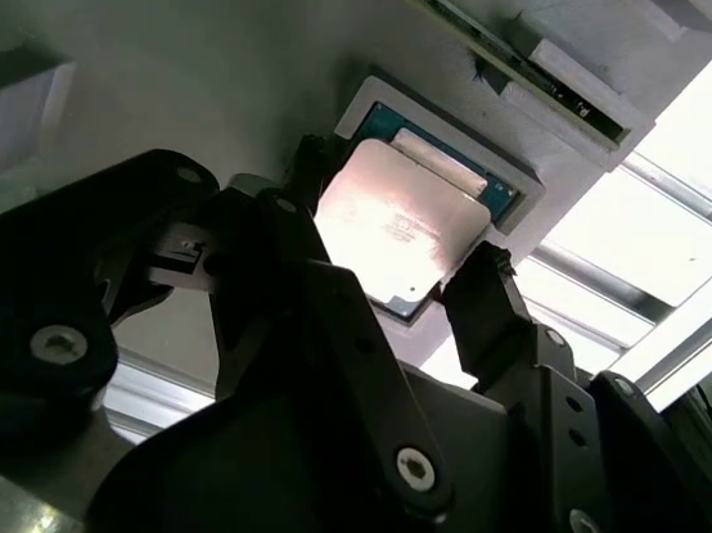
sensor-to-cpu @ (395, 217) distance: 140 millimetres
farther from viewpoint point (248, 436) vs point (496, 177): Point (496, 177)
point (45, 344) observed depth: 63 millimetres
